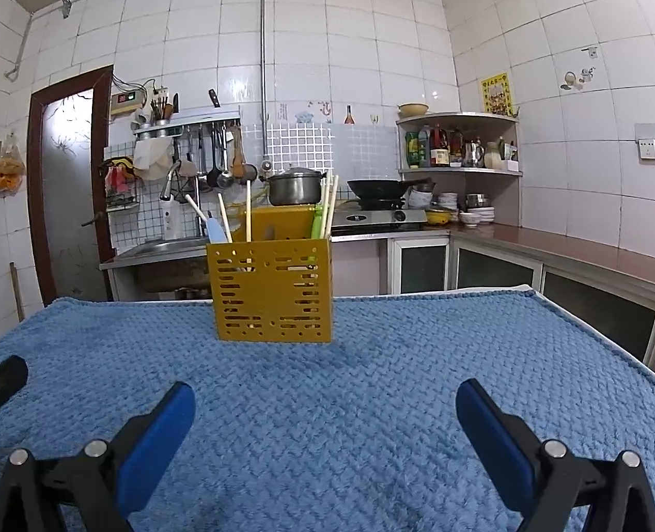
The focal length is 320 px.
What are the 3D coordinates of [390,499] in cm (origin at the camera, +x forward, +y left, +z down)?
(16.0, -4.1, 14.8)

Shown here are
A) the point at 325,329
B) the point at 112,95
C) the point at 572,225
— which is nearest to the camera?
the point at 325,329

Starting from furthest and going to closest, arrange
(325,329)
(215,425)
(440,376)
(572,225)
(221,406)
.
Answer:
(572,225) → (325,329) → (440,376) → (221,406) → (215,425)

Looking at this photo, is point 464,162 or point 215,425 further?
point 464,162

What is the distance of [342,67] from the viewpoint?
1691 mm

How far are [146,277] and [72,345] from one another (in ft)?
2.94

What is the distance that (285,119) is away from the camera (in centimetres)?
166.9

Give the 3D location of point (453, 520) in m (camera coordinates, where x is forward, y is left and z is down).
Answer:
(0.136, -0.079, 0.154)

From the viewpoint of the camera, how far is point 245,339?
0.40m

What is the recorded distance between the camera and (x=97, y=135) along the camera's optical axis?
1.38m

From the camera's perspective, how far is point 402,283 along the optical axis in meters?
1.41

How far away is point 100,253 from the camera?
1528mm

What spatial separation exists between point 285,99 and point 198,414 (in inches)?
70.13

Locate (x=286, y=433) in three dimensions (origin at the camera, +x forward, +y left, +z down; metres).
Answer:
(0.230, 0.033, 0.134)

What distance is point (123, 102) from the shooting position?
135.6cm

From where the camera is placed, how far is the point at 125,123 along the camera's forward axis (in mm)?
1414

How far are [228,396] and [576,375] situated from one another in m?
0.38

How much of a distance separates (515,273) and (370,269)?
0.63 meters

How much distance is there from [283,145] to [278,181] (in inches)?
17.21

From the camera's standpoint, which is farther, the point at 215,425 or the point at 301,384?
the point at 301,384

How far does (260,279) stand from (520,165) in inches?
69.28

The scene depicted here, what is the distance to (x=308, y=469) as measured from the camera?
190 mm
